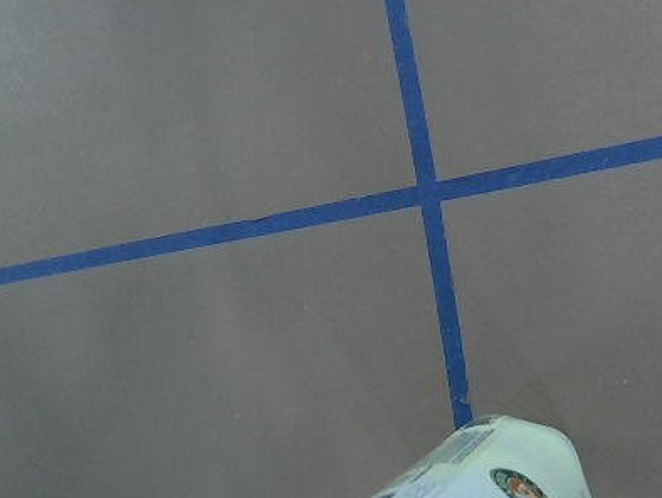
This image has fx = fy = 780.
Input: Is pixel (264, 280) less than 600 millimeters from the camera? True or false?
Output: True
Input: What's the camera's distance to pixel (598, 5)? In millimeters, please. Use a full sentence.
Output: Pixel (598, 5) has a depth from the camera of 352 millimeters.
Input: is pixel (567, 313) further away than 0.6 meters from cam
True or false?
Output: False
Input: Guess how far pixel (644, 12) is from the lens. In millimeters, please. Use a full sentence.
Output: Pixel (644, 12) has a depth from the camera of 345 millimeters.
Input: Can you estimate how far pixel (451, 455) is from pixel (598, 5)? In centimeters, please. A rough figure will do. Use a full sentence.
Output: A string stretched from pixel (598, 5) to pixel (451, 455) would measure 22 centimeters.
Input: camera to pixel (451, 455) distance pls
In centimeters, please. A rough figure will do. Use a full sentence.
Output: Relative to the camera, pixel (451, 455) sits at a depth of 28 centimeters.
